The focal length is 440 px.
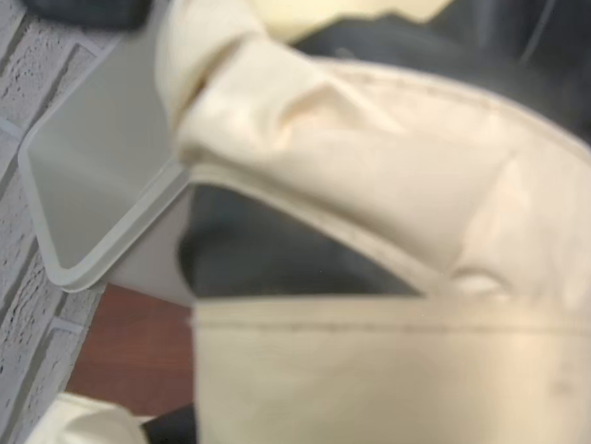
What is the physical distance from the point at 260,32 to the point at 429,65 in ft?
0.073

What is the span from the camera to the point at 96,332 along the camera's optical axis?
563 millimetres

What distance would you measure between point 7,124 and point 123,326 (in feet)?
0.777

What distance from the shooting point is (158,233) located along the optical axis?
0.383 metres

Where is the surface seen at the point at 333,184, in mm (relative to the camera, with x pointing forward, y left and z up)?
(54, -5, 4)

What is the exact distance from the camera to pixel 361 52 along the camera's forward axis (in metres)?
0.057

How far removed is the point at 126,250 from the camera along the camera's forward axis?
0.362 m

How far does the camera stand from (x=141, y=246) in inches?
14.67

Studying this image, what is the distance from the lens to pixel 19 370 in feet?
1.806

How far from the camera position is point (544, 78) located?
0.180 ft

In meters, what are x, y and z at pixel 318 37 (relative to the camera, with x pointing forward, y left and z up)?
(0.060, -0.004, 0.022)

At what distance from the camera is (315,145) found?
0.055 meters

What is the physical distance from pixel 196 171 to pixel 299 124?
0.017 m

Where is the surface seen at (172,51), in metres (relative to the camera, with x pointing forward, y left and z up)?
(0.067, 0.015, 0.021)

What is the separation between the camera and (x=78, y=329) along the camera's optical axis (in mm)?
596
